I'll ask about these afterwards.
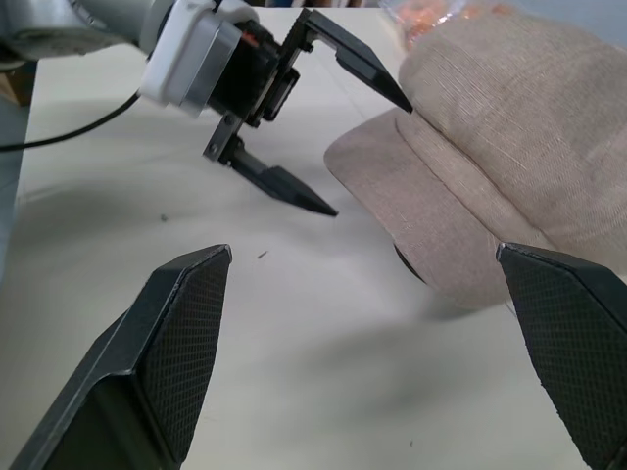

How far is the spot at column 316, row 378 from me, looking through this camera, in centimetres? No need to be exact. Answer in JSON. {"result_cm": 25}
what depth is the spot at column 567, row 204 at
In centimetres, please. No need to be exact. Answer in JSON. {"result_cm": 18}
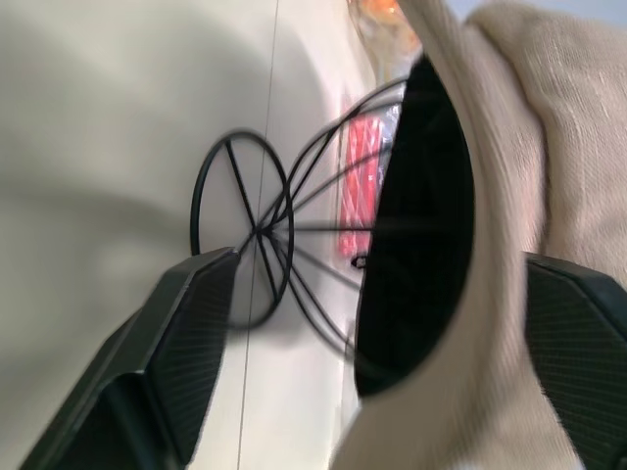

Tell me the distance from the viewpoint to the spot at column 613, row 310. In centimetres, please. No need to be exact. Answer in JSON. {"result_cm": 7}
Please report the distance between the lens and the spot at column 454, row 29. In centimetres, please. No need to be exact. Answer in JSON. {"result_cm": 10}
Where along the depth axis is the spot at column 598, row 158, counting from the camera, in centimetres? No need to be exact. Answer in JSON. {"result_cm": 10}
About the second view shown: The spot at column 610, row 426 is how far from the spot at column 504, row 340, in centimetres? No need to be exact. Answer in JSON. {"result_cm": 2}
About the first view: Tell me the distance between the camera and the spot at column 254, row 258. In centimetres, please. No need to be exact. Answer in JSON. {"result_cm": 30}
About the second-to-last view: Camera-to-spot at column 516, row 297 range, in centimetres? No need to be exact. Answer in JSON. {"result_cm": 9}
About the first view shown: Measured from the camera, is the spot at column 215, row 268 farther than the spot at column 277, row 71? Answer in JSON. {"result": false}
